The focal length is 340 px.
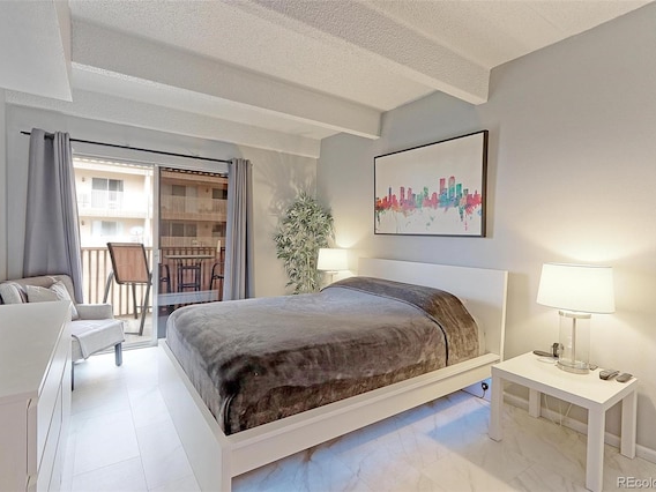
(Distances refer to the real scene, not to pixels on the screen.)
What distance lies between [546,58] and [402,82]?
3.59ft

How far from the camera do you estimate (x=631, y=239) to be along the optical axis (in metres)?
2.14

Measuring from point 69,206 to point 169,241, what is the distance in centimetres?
101

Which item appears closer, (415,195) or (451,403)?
(451,403)

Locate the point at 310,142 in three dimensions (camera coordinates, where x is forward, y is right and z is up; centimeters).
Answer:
(479, -26, 145)

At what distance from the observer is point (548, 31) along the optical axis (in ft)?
7.75

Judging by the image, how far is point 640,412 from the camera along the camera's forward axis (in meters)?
2.11

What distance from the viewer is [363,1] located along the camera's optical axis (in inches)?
79.5

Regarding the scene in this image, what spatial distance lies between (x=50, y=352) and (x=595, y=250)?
3.03m

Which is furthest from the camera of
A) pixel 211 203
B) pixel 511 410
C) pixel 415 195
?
pixel 211 203

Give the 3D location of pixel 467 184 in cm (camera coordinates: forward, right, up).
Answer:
(299, 120, 53)

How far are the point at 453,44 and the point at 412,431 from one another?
8.93 feet

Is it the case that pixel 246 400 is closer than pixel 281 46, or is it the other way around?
pixel 246 400

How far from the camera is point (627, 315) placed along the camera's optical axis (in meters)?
2.15

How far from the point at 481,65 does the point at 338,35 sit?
4.66 feet

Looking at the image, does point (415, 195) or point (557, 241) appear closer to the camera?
point (557, 241)

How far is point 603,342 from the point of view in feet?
7.40

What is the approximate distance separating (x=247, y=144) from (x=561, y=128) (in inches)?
129

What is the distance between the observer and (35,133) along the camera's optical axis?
3.12m

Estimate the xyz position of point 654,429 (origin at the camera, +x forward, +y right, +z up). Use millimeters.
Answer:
(2048, 1916, -1077)

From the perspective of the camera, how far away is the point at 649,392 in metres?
2.08

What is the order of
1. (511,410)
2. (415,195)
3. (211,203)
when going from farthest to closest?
(211,203)
(415,195)
(511,410)

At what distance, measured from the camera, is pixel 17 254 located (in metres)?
3.13
